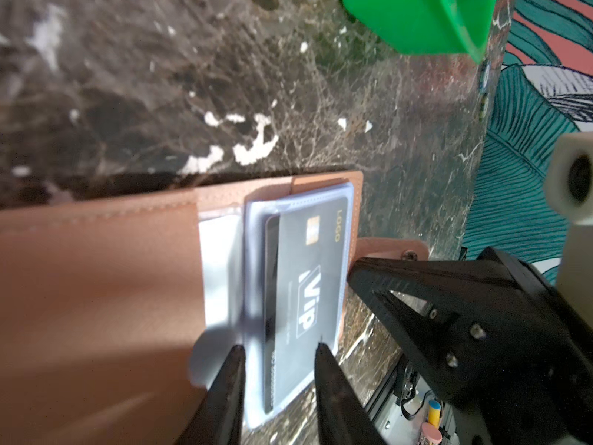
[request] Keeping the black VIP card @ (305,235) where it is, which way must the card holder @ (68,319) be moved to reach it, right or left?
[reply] Right.
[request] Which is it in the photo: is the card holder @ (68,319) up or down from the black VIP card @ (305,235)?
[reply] Down.
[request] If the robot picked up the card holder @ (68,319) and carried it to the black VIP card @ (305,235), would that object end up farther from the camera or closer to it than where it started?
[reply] Farther.
